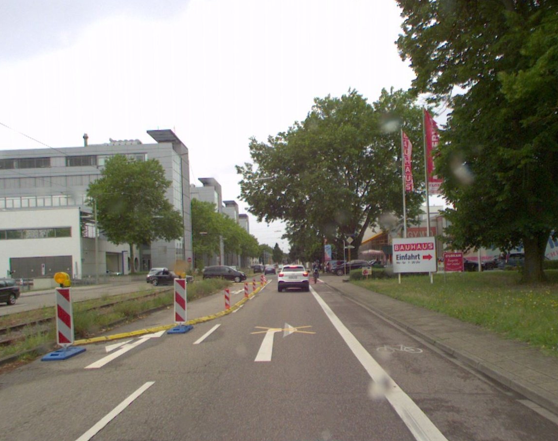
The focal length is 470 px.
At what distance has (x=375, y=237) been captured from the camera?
238 ft

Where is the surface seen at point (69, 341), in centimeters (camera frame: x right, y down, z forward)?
(-392, 225, 882)

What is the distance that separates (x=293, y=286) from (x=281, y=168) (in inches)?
1155

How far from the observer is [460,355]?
7.22m

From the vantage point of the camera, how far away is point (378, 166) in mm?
51456

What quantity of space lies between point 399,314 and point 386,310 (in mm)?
1031

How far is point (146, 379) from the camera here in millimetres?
6551

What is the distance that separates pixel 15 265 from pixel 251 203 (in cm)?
3608

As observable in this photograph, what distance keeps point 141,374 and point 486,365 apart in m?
4.94

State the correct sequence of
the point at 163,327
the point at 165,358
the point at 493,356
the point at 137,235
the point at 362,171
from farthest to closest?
1. the point at 137,235
2. the point at 362,171
3. the point at 163,327
4. the point at 165,358
5. the point at 493,356

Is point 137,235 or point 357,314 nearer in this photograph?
point 357,314

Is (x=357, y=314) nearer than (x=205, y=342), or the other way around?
(x=205, y=342)

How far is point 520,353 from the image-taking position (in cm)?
681

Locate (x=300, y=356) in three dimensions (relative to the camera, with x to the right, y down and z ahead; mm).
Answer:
(359, 2240, 7732)

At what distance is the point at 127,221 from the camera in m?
69.3

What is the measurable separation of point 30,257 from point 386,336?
67.3 m

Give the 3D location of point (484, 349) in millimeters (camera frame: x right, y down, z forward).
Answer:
(3305, 2029, 7389)

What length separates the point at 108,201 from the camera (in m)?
67.2

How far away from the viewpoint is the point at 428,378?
6086 millimetres

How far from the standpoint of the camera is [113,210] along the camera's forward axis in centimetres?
6556

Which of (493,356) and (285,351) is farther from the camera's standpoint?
(285,351)

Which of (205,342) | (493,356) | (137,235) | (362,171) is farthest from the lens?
(137,235)

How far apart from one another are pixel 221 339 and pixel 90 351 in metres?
2.52
